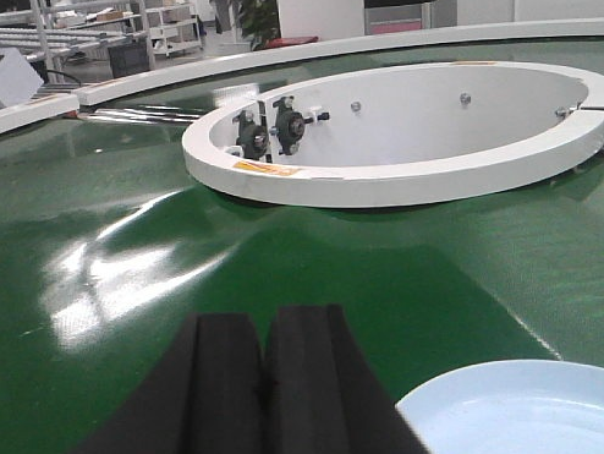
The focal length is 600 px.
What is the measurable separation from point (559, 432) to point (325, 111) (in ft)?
2.77

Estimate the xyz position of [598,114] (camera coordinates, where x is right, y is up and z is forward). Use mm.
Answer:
(335, 129, 710)

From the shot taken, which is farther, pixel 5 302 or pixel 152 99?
pixel 152 99

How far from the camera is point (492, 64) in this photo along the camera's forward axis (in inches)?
41.68

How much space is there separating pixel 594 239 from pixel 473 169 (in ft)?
0.42

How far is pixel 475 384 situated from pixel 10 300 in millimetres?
390

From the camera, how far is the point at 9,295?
1.739 ft

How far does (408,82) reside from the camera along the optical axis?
112.5 cm

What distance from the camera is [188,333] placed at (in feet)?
0.36

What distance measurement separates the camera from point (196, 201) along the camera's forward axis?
0.70 meters

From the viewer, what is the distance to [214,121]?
909mm

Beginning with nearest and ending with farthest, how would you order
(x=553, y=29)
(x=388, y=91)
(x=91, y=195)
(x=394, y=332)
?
(x=394, y=332), (x=91, y=195), (x=388, y=91), (x=553, y=29)

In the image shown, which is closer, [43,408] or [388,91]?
[43,408]

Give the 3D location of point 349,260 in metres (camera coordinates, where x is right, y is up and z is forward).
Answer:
(0.040, -0.028, 0.527)

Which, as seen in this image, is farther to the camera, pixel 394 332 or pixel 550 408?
pixel 394 332

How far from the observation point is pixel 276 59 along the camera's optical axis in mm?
1582

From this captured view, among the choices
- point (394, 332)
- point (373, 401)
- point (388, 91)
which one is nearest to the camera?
point (373, 401)

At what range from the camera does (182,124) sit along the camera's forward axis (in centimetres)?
107.8

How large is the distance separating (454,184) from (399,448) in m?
0.54

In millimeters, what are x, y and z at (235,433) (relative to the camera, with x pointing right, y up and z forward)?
(-10, -30, 88)

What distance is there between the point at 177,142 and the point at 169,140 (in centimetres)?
3.1

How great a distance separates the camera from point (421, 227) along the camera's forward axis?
572 millimetres

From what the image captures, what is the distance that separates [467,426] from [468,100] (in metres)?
0.85
